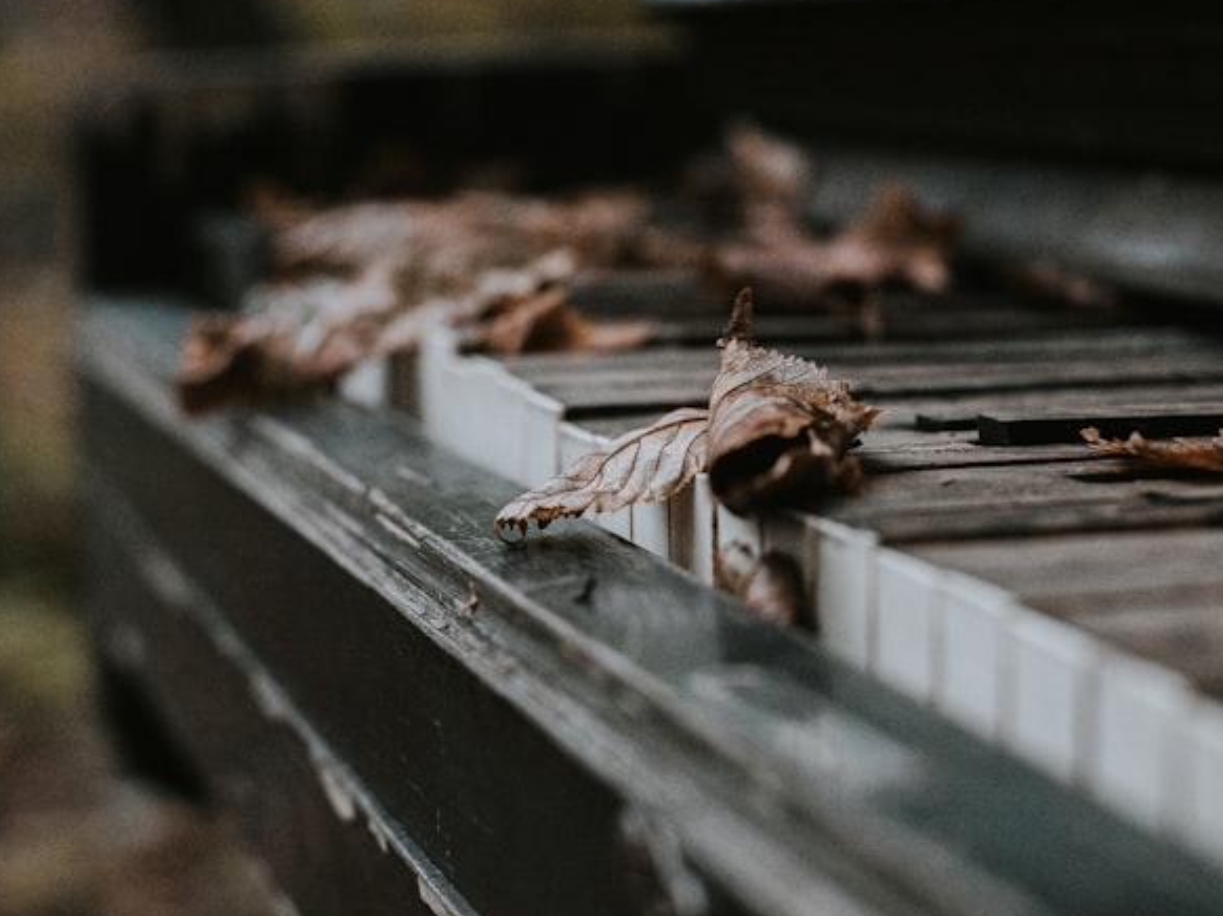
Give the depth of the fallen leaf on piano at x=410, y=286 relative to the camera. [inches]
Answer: 21.9 in
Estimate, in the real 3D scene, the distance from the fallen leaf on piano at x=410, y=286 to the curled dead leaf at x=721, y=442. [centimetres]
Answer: 18.4 cm
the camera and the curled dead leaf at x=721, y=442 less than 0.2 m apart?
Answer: no
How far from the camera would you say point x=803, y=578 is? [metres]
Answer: 0.375 m
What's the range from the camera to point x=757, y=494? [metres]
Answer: 0.382 m
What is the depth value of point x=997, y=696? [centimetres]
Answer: 33.5 cm
